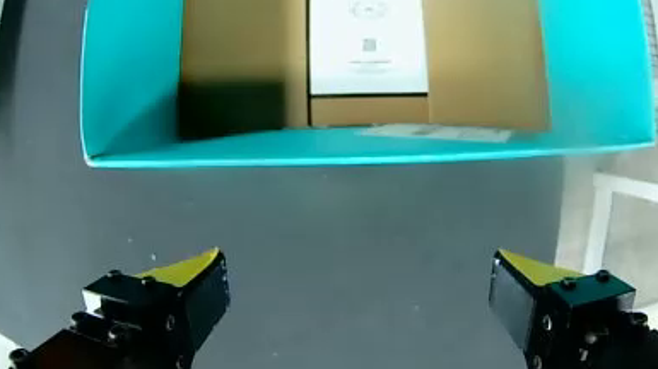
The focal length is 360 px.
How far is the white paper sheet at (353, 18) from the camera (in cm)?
36.0
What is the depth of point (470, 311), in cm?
35.3
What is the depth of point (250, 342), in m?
0.350
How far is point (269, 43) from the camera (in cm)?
34.5
